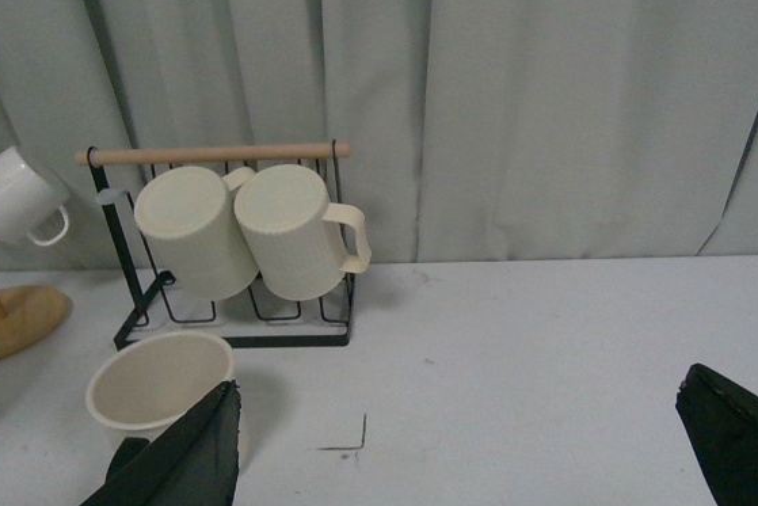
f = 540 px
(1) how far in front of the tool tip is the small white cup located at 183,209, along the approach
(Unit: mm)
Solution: 307
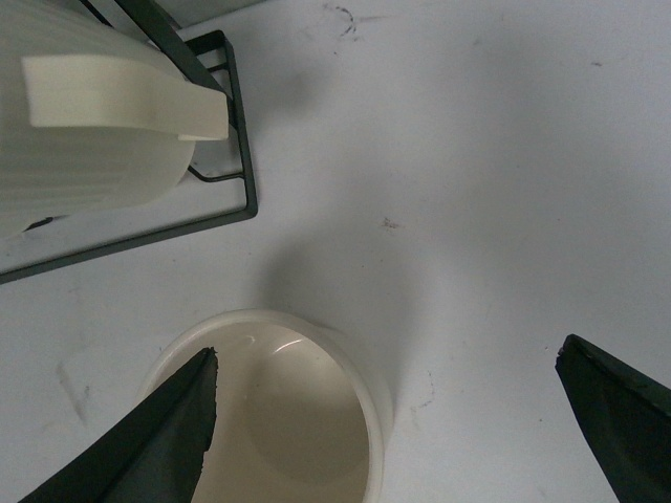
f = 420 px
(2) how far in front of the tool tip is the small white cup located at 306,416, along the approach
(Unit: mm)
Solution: 82
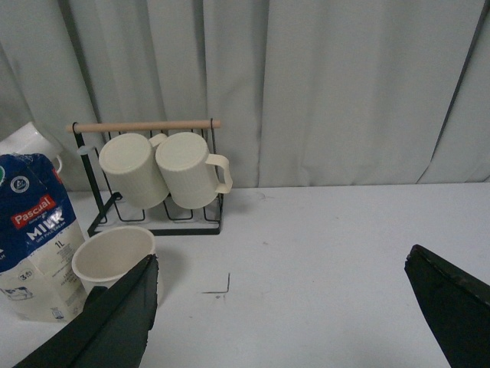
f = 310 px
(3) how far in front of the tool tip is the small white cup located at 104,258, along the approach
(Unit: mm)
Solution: 225
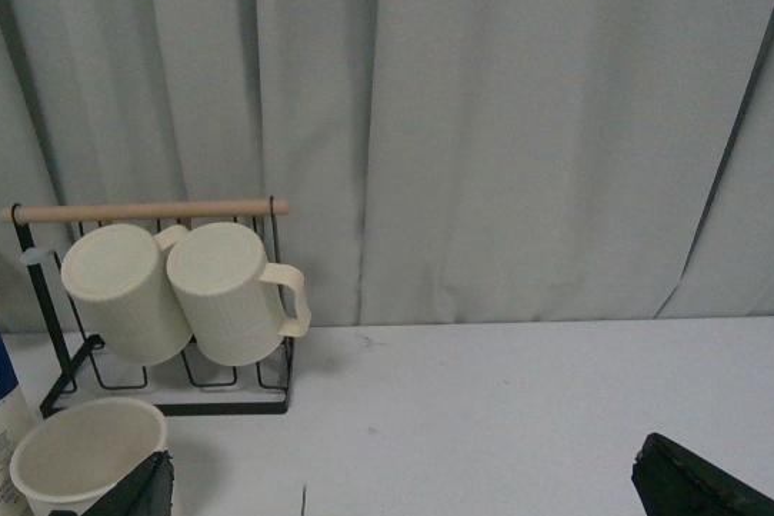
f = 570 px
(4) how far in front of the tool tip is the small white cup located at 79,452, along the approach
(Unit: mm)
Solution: 232
